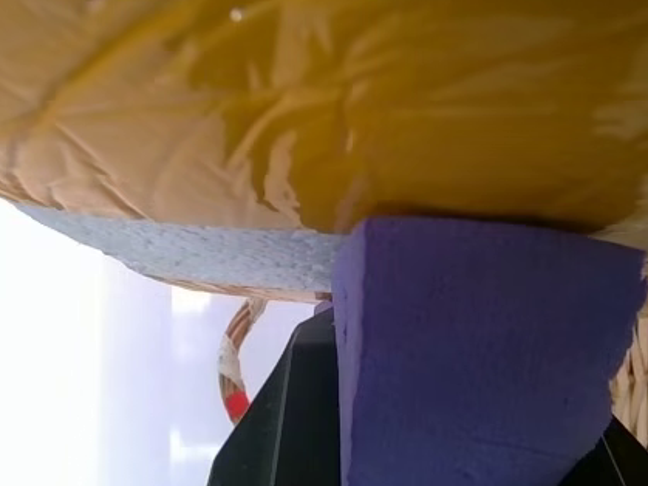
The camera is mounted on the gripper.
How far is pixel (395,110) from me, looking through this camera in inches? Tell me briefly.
Pixel (395,110) has a depth from the camera of 1.9 inches.
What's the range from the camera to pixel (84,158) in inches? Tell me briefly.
Pixel (84,158) appears at a camera distance of 2.4 inches.
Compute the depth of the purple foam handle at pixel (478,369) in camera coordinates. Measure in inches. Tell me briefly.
The camera sees the purple foam handle at pixel (478,369) at a depth of 2.2 inches.
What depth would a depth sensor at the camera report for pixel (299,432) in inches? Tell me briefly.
Along the camera's viewing axis, pixel (299,432) is 2.6 inches out.
